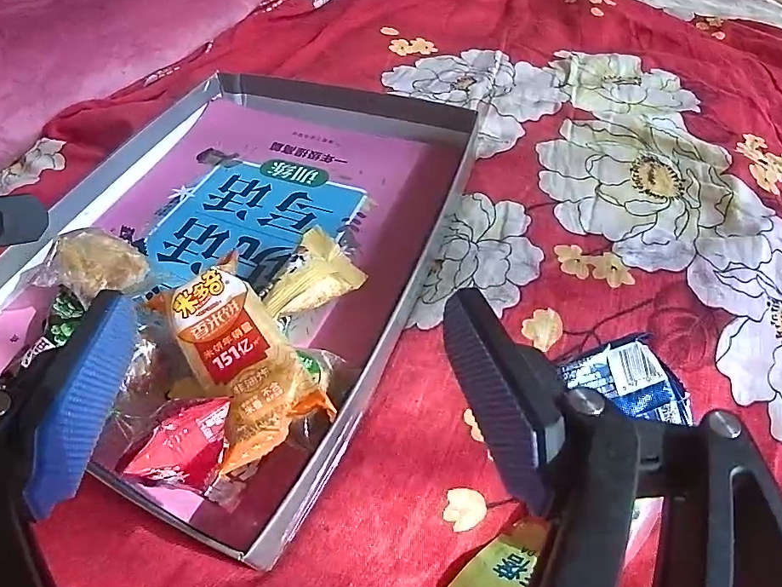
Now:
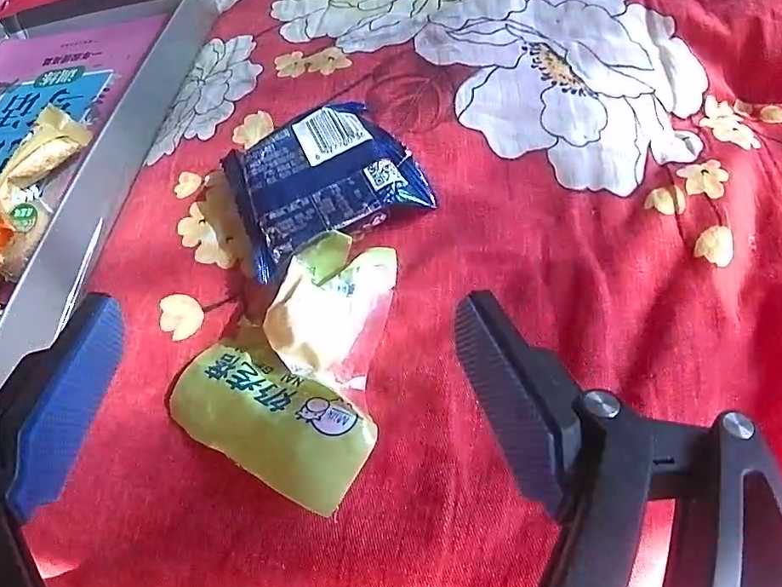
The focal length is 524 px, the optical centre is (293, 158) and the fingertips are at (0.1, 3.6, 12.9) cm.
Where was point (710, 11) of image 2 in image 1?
out of view
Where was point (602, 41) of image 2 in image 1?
out of view
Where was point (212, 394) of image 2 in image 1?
out of view
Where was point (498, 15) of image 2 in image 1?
[751, 264]
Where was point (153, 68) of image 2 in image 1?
[440, 224]
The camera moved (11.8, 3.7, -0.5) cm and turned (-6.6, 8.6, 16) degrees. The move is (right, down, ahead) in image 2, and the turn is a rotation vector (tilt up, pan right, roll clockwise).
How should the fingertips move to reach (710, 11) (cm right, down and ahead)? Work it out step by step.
Same point in image 1: out of view, so can't triangulate
Depth by eye ≈ 20.1 cm
Right of the camera ≈ 21.8 cm
Down from the camera ≈ -7.7 cm
From the fingertips = (right, down, depth) − fingertips = (21.8, -7.7, 20.1) − (0.1, 3.6, 12.9) = (21.7, -11.3, 7.2) cm
Would closing now pinch that exact spot? no
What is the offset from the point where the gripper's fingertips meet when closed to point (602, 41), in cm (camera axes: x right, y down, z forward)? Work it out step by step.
Same point in image 1: out of view, so can't triangulate
Depth by eye ≈ 21.4 cm
Right of the camera ≈ 14.7 cm
Down from the camera ≈ -5.6 cm
From the fingertips = (right, down, depth) − fingertips = (14.7, -5.6, 21.4) − (0.1, 3.6, 12.9) = (14.6, -9.2, 8.5) cm
Would closing now pinch that exact spot? no
